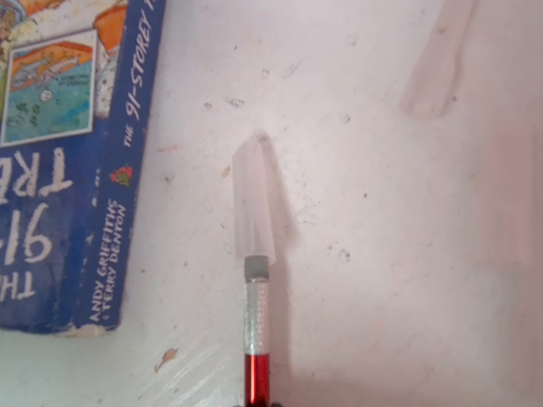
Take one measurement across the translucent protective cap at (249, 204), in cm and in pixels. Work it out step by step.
True size ≈ 4.1 cm
Endpoints: (242, 144), (256, 255)
Size in pixels = √((256 - 242)² + (255 - 144)²) = 112 px
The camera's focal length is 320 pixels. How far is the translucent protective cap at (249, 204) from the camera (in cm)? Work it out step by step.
Distance from the camera = focal length · true size / size in pixels = 320 · 4.1 / 112 = 11.7 cm
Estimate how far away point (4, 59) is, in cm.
12.6
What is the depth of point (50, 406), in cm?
12.3
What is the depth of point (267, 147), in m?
0.12
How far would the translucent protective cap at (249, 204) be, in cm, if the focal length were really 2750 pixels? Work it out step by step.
Distance from the camera = focal length · true size / size in pixels = 2750 · 4.1 / 112 = 100.7 cm
